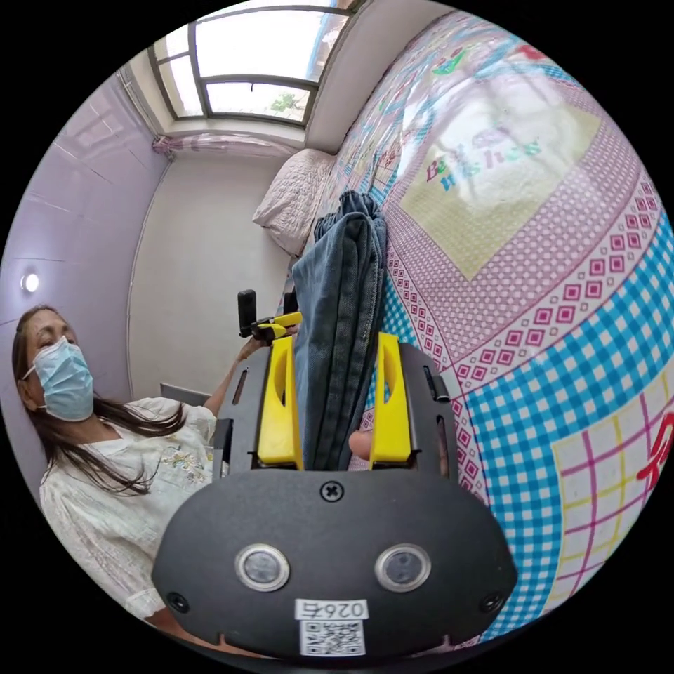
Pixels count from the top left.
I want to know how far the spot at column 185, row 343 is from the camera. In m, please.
2.057 m

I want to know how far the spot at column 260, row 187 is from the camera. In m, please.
1.776 m

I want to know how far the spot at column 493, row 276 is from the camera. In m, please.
0.095 m

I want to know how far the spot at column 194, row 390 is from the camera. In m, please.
2.239 m

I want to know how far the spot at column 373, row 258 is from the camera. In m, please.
0.195 m

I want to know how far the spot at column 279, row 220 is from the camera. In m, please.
1.537 m

